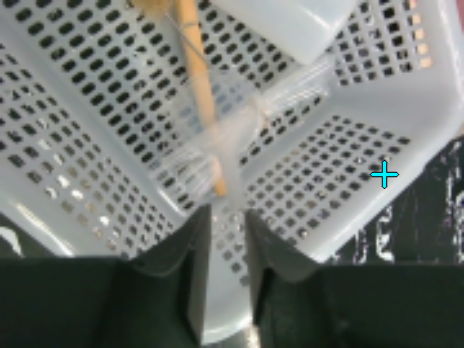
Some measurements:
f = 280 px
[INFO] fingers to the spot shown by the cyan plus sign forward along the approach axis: 49 millimetres
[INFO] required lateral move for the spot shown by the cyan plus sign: right
